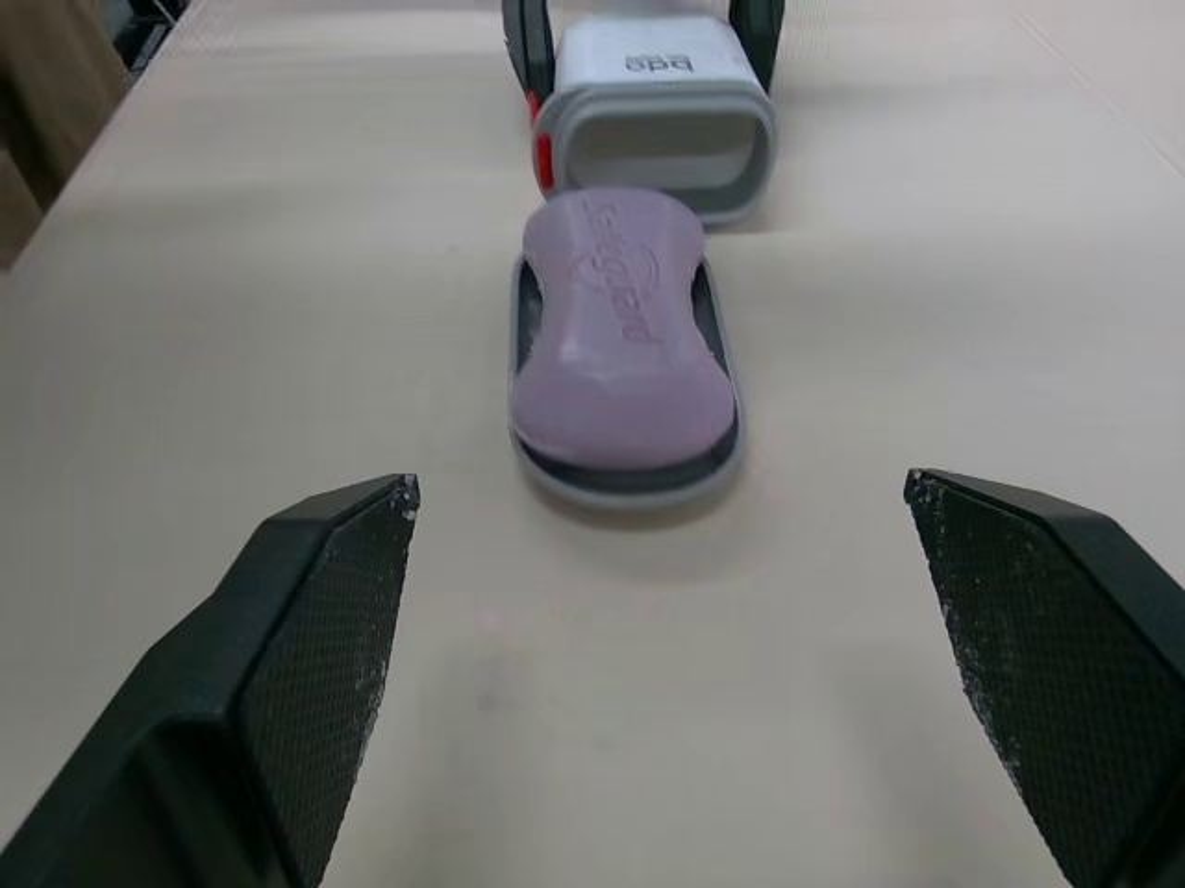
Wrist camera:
Q1. Can I get the width of the purple Safeguard soap bar? Round it. Answer in a sentence.
A1. A gripper closing on the purple Safeguard soap bar needs an opening of about 0.05 metres.

Q2. How far does the camera sit from the purple Safeguard soap bar? Round it. Answer in a sentence.
A2. The depth at the purple Safeguard soap bar is 0.15 metres.

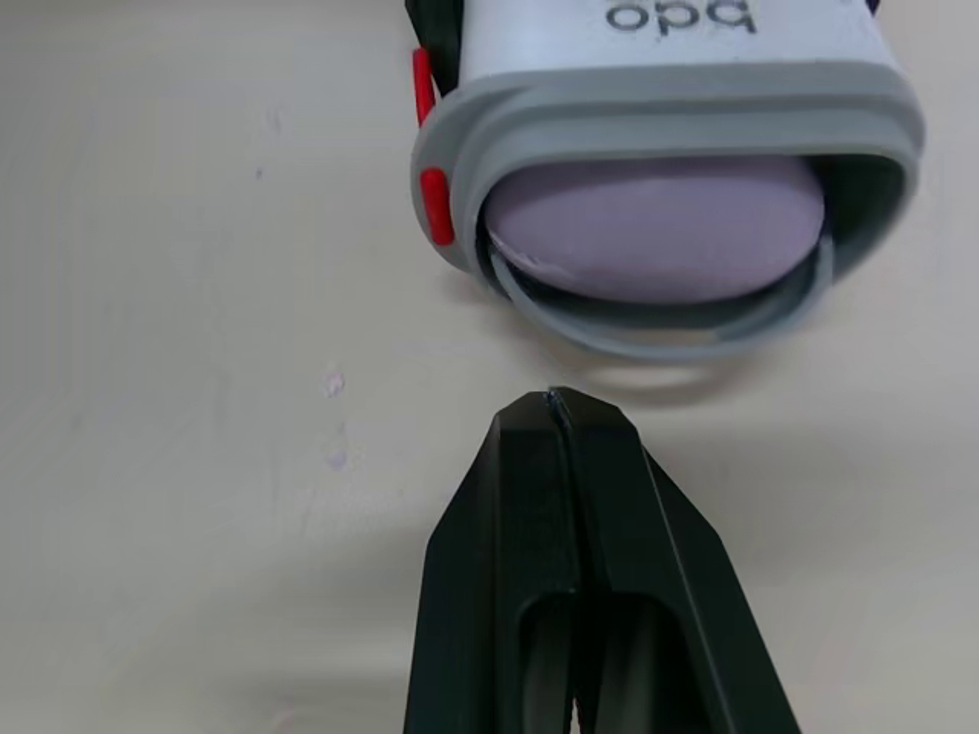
Q3. Can I get the width of the oval lilac soap bar? Round it. Answer in a sentence.
A3. A gripper closing on the oval lilac soap bar needs an opening of about 0.02 metres.

Q4. How far does the camera sit from the oval lilac soap bar? Round it. Answer in a sentence.
A4. The depth at the oval lilac soap bar is 0.08 metres.

